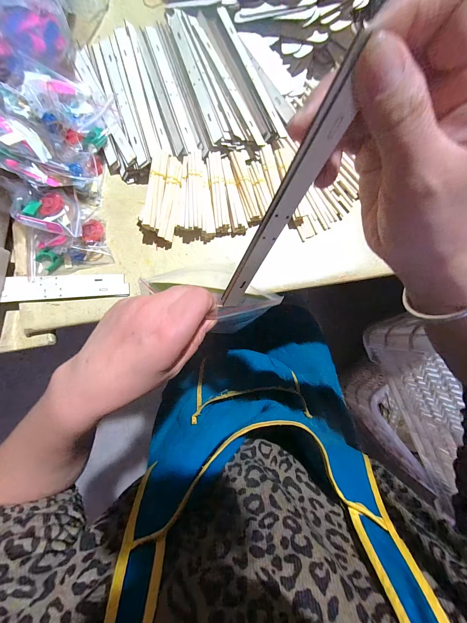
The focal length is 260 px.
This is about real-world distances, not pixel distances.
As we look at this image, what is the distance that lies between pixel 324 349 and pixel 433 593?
0.452m

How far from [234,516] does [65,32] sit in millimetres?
581

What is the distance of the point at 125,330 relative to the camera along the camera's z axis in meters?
0.204

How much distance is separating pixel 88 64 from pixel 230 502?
1.913ft

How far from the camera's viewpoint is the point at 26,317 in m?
0.350

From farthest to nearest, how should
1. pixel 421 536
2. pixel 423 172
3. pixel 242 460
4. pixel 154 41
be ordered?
pixel 154 41, pixel 242 460, pixel 421 536, pixel 423 172

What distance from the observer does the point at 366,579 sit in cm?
17.8

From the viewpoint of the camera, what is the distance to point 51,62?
33.5 centimetres

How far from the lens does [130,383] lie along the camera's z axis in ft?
0.660

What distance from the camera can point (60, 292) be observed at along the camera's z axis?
346 millimetres

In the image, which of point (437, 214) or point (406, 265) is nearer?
point (437, 214)

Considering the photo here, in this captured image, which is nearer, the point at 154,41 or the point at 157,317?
the point at 157,317

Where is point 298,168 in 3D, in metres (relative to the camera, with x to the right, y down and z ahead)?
(0.038, -0.082, 0.149)

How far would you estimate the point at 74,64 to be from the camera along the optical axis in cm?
37.4

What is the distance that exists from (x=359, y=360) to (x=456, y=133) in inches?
35.01

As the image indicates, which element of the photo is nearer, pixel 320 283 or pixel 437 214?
pixel 437 214

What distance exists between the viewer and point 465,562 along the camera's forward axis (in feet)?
0.600

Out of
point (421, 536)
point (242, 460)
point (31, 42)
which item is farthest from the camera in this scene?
point (31, 42)

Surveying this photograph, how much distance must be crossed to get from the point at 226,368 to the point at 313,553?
340mm

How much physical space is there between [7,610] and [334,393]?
1.516 feet

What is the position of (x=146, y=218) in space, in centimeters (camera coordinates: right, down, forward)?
(-11.2, -12.0, 33.5)

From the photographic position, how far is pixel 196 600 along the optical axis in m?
0.165

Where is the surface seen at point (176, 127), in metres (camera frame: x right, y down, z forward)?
(-0.079, -0.255, 0.359)
